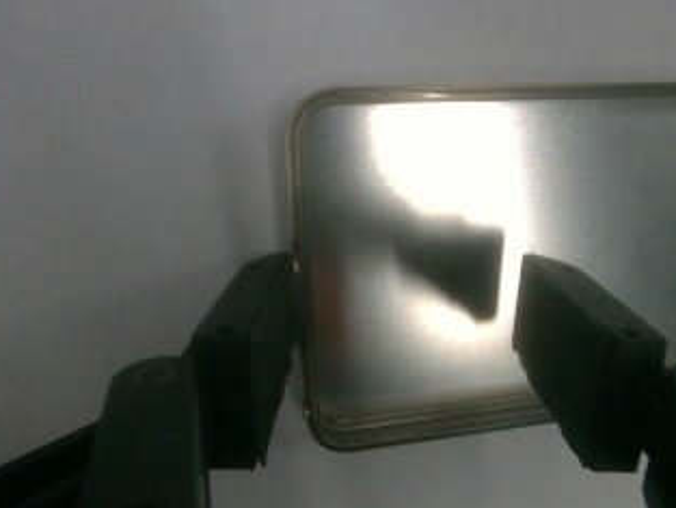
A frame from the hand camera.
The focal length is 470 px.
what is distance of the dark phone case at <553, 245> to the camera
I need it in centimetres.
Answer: 11.1 cm
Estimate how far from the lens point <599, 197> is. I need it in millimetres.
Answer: 109 mm
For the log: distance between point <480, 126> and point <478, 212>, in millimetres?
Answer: 19 mm
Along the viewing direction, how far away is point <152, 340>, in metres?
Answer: 0.106 m
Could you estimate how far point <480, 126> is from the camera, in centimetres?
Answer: 10.1 cm
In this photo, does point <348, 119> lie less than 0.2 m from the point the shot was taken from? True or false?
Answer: True
